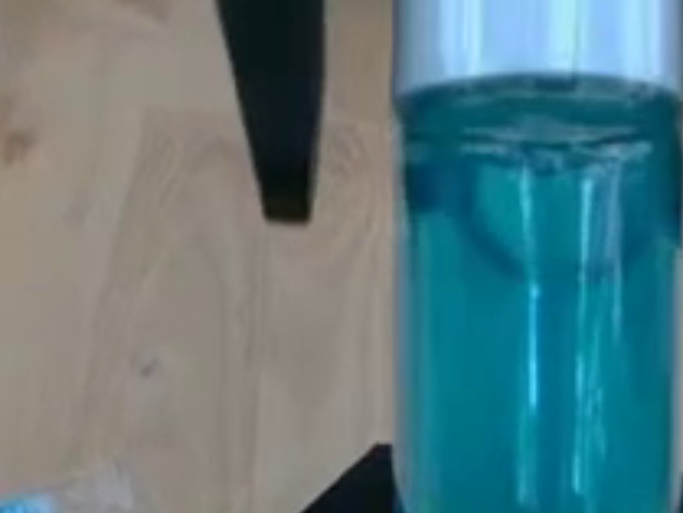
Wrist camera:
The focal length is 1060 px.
point (482, 312) depth (from camera) - 7.2 cm
point (616, 40) distance from point (174, 465) - 22.0 cm
depth to point (616, 40) - 7.4 cm
greater camera distance (point (573, 436), point (174, 465)) - point (174, 465)
